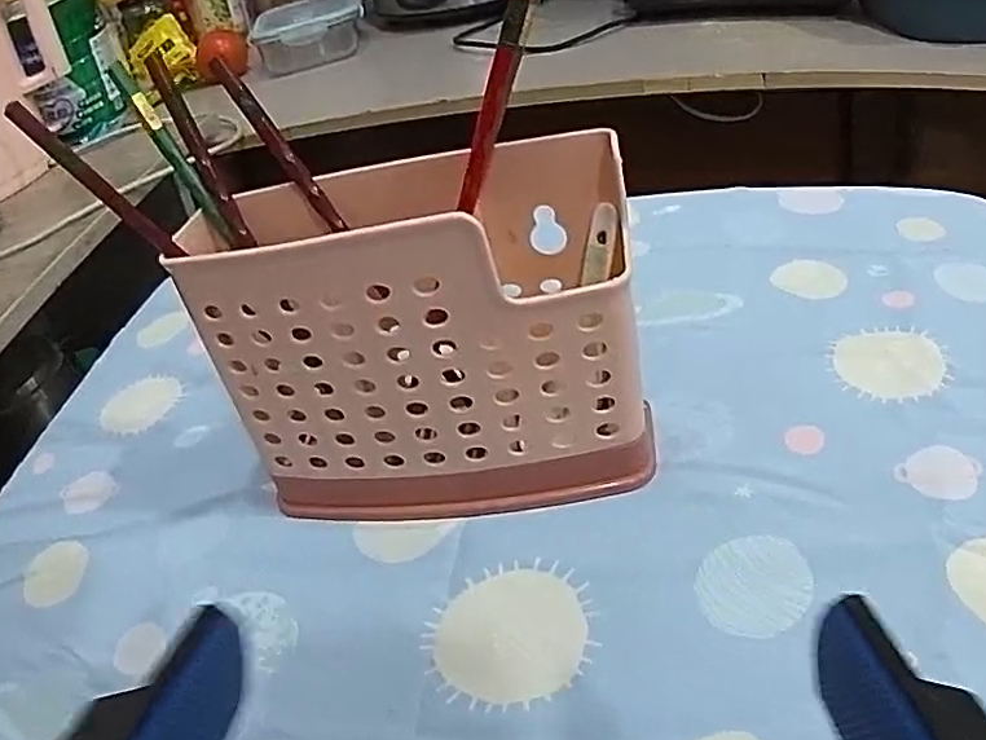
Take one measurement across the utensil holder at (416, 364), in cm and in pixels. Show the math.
Physical size ~ 16.0 cm
Opposite edges: (384, 164), (439, 518)
Size in pixels = sqrt((439 - 384)**2 + (518 - 164)**2) = 358 px
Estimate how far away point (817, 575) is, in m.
0.299
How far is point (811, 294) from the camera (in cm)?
44.7
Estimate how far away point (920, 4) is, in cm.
70.9
